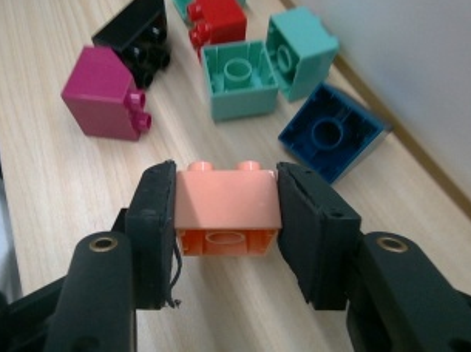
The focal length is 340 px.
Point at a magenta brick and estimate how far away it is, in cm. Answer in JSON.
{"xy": [102, 98], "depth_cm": 14.3}
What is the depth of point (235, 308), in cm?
12.9
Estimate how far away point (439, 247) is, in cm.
13.5
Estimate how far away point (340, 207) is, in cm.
7.2
